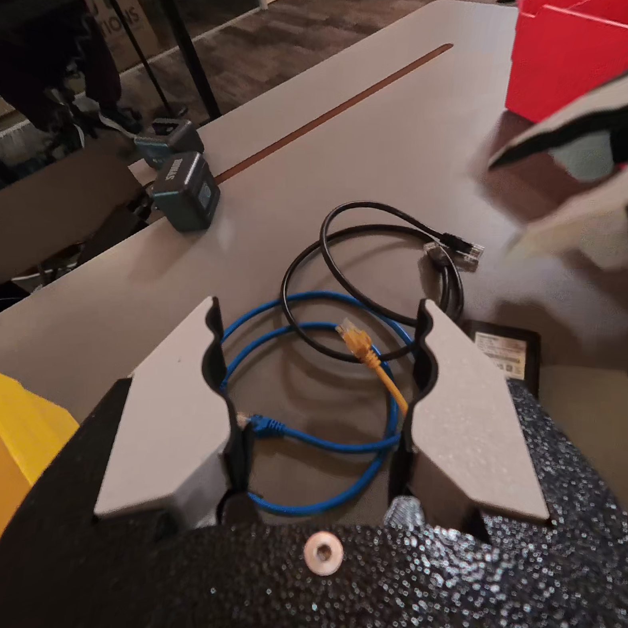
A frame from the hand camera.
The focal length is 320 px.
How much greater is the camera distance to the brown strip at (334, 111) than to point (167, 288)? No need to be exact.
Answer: 146 millimetres.
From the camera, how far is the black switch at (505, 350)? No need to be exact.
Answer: 221 millimetres.
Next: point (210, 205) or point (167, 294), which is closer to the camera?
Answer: Point (167, 294).
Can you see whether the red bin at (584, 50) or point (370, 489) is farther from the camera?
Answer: The red bin at (584, 50).
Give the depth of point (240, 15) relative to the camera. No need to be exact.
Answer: 3329 millimetres.
